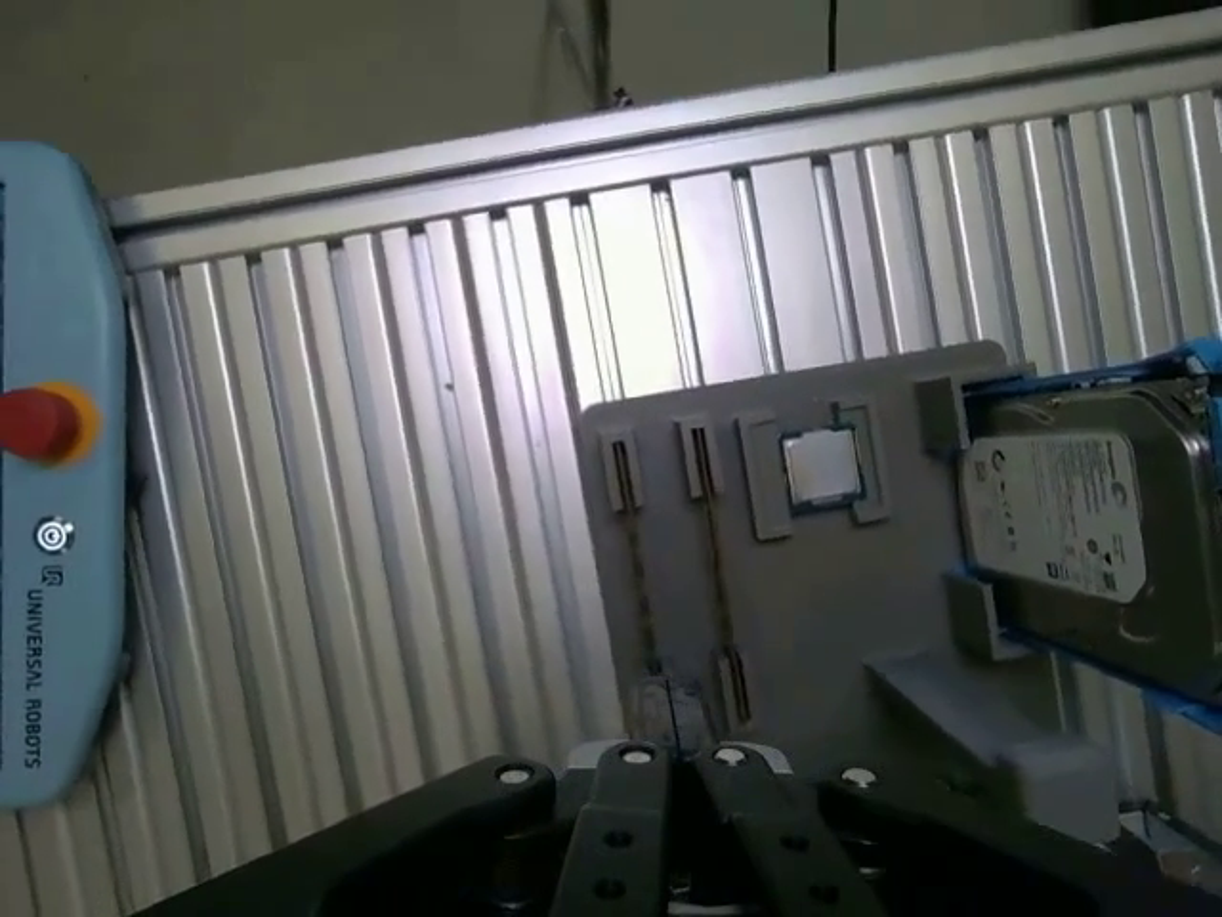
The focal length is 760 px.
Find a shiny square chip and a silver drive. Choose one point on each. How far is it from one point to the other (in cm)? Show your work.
Shiny square chip: pixel (825, 465), depth ≈ 34.5 cm
Silver drive: pixel (1077, 516), depth ≈ 26.9 cm
Offset in the image plane ≈ 7.2 cm
Depth offset = 34.5 − 26.9 = 7.6 cm
Straight-line distance = √(offset in the image plane² + depth offset²) = √(7.2² + 7.6²) = 10.5 cm
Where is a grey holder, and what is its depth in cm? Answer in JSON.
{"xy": [842, 610], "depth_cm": 35.8}
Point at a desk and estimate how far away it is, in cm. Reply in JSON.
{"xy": [382, 537], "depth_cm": 36.3}
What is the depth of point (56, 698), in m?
0.33
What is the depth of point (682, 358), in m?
0.36
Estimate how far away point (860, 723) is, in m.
0.36
